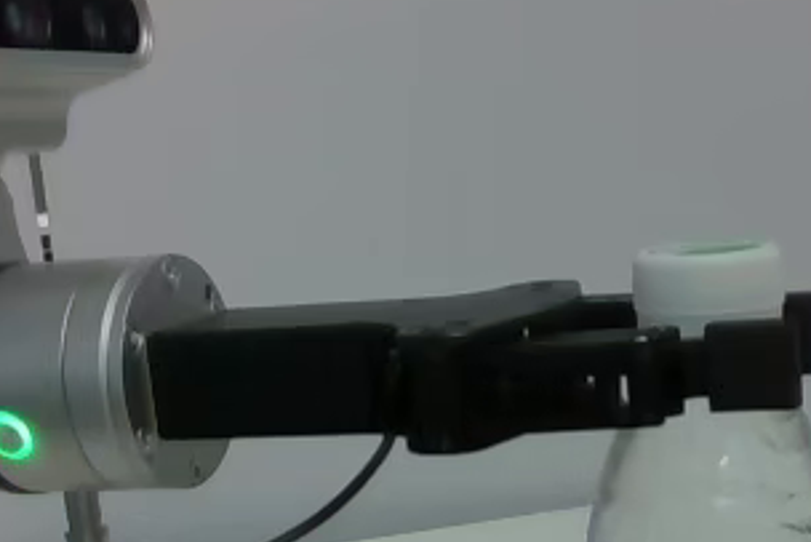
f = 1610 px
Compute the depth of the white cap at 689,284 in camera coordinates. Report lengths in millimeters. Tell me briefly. The white cap at 689,284 sits 329 millimeters from the camera.
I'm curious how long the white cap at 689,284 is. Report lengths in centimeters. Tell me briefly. The length of the white cap at 689,284 is about 3.0 centimeters.
